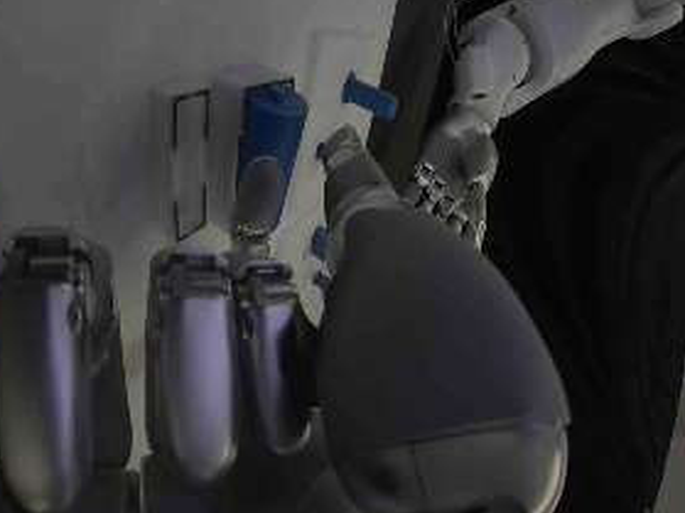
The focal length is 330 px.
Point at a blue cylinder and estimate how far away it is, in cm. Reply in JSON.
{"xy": [273, 116], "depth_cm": 13.6}
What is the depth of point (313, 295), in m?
0.376
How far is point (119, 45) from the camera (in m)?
0.096
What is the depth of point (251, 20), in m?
0.146
